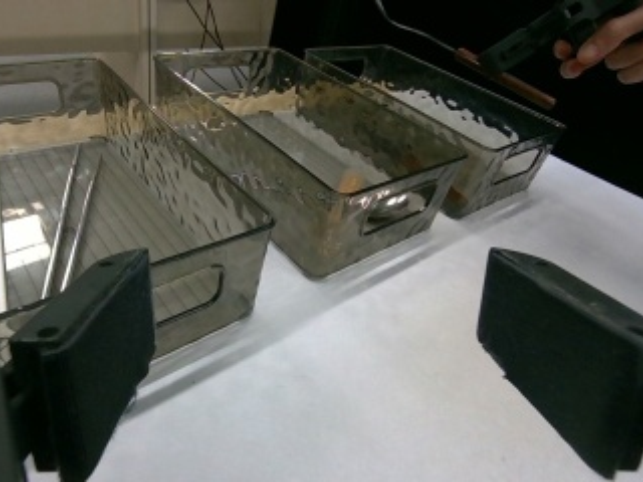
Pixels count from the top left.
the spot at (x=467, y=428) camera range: 25 centimetres
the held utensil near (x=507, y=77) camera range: 42 centimetres
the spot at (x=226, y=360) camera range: 25 centimetres
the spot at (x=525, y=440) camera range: 26 centimetres
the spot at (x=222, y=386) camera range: 24 centimetres
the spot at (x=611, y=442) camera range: 7 centimetres
